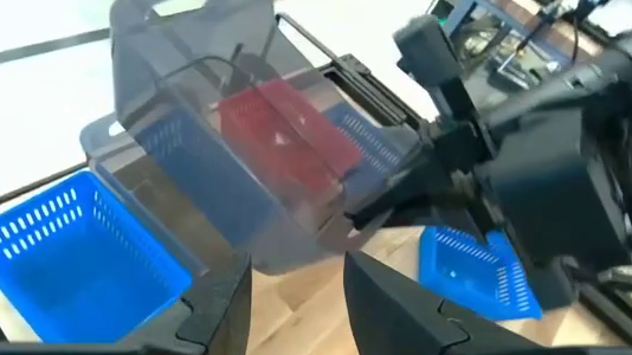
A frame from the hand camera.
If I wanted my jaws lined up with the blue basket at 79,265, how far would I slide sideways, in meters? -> 0.196 left
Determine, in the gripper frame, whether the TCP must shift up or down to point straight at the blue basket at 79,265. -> down
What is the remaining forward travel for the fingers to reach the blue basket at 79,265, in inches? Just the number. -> 9.1
